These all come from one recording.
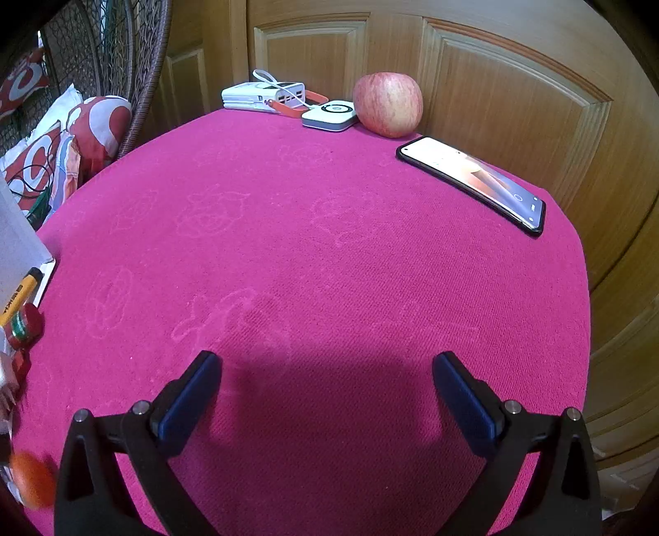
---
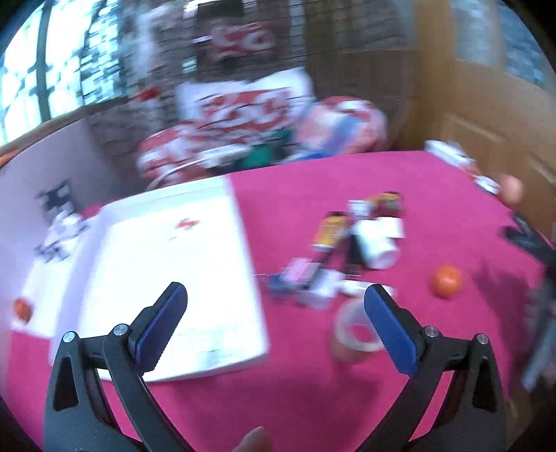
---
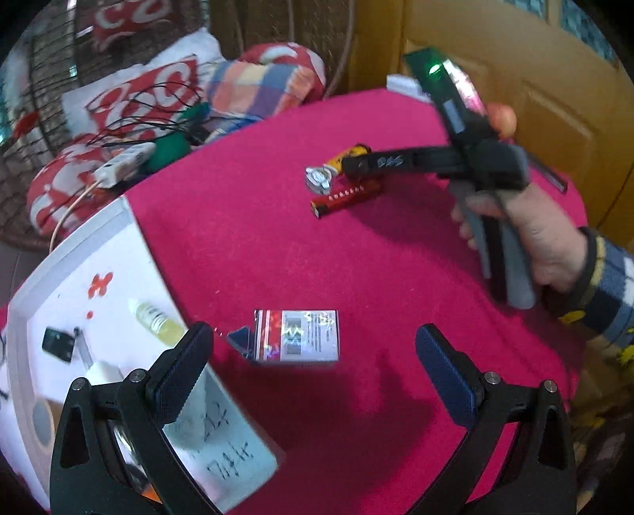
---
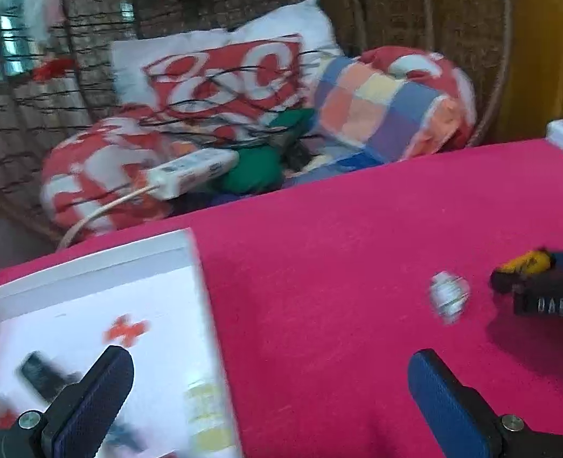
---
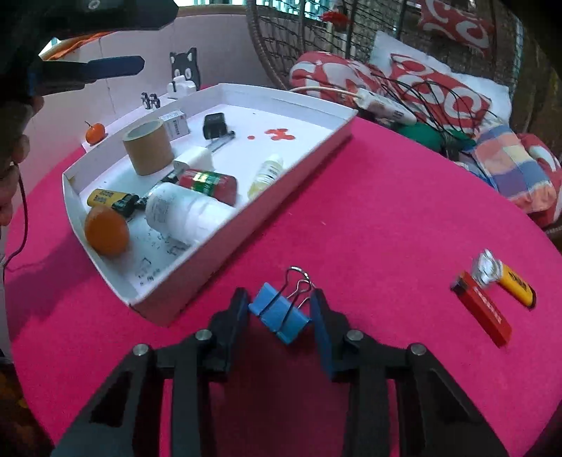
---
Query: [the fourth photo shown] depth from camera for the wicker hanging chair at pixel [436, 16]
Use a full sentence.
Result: The wicker hanging chair at pixel [436, 16] lies at roughly 0.54 meters from the camera.
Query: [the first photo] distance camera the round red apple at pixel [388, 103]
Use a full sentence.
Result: In camera coordinates, the round red apple at pixel [388, 103] has a depth of 0.21 meters.
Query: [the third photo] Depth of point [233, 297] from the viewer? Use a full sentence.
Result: From the lens, point [233, 297] is about 0.18 meters away.
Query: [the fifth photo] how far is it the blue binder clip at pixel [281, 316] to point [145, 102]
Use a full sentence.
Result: A straight line from the blue binder clip at pixel [281, 316] to point [145, 102] would be 0.47 meters long.
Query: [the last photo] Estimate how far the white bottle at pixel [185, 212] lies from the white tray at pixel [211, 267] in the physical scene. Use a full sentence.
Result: The direct distance between the white tray at pixel [211, 267] and the white bottle at pixel [185, 212] works out to 0.04 meters.
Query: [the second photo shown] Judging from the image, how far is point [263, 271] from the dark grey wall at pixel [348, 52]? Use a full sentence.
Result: distance from point [263, 271] to the dark grey wall at pixel [348, 52] is roughly 0.91 meters
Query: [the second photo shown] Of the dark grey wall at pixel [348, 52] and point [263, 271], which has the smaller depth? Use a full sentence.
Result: Out of the dark grey wall at pixel [348, 52] and point [263, 271], closest to the camera is point [263, 271].
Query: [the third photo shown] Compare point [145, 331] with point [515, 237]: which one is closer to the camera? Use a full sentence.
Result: Comparing point [145, 331] with point [515, 237], the nearer to the camera is point [515, 237].
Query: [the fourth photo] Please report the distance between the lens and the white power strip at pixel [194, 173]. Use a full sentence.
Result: The estimated depth of the white power strip at pixel [194, 173] from the camera is 0.40 meters.
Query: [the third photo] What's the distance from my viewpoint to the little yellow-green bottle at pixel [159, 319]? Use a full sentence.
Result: The picture puts the little yellow-green bottle at pixel [159, 319] at a depth of 0.15 meters.
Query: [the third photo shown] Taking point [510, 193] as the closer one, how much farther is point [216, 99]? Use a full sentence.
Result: From the viewpoint, point [216, 99] is farther than point [510, 193] by approximately 0.37 meters.
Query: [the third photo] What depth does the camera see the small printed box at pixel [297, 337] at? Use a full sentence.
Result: The depth of the small printed box at pixel [297, 337] is 0.13 meters.
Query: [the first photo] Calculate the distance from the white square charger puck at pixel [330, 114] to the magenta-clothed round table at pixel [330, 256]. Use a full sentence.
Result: The magenta-clothed round table at pixel [330, 256] lies at a distance from the white square charger puck at pixel [330, 114] of about 0.21 meters.
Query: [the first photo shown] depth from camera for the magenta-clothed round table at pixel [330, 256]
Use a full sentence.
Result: The magenta-clothed round table at pixel [330, 256] appears at a camera distance of 0.15 meters.
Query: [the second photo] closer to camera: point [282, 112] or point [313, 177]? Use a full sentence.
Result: Of point [282, 112] and point [313, 177], the camera is closer to point [313, 177].
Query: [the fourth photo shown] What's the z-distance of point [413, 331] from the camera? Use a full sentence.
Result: The distance from the camera to point [413, 331] is 0.22 meters.
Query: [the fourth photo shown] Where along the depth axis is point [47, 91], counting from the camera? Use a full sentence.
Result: Point [47, 91] lies at roughly 0.51 meters from the camera.
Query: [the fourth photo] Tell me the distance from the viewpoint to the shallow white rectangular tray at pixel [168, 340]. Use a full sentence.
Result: The estimated depth of the shallow white rectangular tray at pixel [168, 340] from the camera is 0.23 meters.
